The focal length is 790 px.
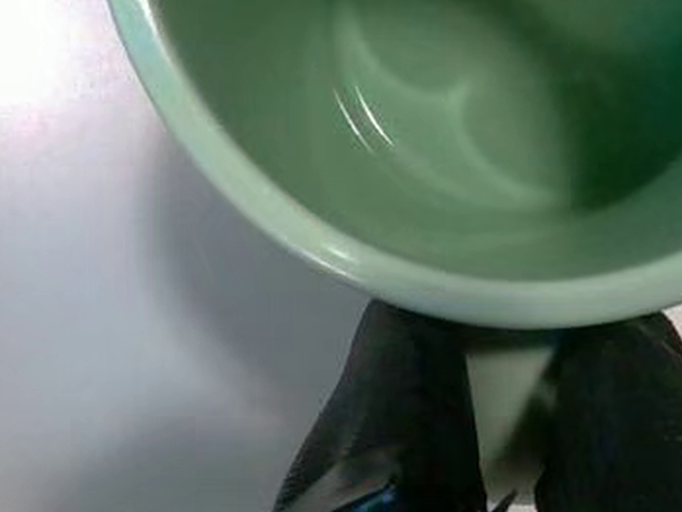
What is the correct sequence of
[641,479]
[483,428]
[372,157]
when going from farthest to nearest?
[372,157] > [483,428] > [641,479]

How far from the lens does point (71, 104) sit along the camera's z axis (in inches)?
6.87

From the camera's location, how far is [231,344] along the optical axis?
0.549ft

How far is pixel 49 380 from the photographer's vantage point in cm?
17.6

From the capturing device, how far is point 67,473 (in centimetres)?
17.5

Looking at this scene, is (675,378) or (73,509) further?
(73,509)

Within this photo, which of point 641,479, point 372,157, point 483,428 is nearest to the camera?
point 641,479

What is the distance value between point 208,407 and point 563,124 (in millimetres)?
94

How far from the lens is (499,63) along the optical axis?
0.12m

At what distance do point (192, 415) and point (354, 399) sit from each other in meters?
0.11

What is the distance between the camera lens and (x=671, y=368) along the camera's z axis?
68 millimetres

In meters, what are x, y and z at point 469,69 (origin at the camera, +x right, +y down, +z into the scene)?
(0.020, -0.029, 0.122)

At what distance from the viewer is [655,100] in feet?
0.37

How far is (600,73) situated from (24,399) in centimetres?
13.5

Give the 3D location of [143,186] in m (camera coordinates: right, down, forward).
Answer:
(-0.041, -0.015, 0.172)

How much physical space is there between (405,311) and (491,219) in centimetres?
3.9

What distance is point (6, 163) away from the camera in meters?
0.18

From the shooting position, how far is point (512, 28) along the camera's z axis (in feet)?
0.40

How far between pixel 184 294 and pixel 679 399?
12.2cm

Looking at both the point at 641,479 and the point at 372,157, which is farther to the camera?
the point at 372,157

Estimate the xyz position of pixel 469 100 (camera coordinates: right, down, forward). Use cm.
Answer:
(2.0, -2.4, 12.2)
